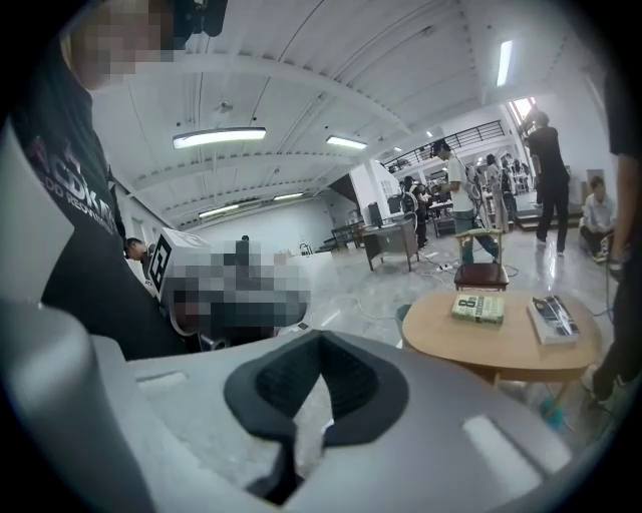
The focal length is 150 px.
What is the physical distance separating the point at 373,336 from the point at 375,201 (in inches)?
191.03

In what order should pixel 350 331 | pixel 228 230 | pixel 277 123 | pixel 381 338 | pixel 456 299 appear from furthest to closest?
1. pixel 228 230
2. pixel 277 123
3. pixel 350 331
4. pixel 381 338
5. pixel 456 299

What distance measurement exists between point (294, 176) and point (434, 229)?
172.49 inches

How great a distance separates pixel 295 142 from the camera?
2.682 metres

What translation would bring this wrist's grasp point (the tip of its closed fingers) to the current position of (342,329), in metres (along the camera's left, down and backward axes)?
(-0.227, 0.733, -1.423)

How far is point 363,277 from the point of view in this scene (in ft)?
8.717

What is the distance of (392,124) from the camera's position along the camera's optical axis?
2699 millimetres

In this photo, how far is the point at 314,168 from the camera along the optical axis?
4.349 m

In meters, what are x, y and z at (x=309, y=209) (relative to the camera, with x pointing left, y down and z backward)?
(0.432, -1.594, -5.060)

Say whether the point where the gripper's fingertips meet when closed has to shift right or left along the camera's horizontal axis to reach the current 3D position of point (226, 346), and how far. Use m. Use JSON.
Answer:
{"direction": "left", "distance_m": 0.099}

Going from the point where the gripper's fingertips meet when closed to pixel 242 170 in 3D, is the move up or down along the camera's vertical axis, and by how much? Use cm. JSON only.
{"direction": "up", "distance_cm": 202.5}

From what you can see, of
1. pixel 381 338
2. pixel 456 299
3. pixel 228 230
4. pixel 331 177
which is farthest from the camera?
pixel 331 177

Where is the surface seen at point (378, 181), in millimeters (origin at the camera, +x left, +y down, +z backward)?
(-1767, -2328, -4292)

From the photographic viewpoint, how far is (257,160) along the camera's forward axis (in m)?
2.680

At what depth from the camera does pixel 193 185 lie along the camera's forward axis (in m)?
2.579

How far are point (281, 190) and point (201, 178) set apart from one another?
253.7 cm

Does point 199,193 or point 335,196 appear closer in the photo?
point 199,193

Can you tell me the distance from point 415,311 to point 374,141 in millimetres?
4504

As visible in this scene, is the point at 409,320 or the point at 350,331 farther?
the point at 350,331

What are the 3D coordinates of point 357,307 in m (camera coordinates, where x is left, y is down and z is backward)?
(-0.450, 0.647, -1.838)

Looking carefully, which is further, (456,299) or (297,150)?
(297,150)

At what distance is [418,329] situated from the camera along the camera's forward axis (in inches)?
24.86

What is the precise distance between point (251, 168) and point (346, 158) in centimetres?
282.2

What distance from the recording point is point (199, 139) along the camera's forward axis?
123.0 cm

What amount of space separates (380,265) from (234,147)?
3.527m

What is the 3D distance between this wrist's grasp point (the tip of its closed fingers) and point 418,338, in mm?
734

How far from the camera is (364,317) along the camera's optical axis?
1596 mm
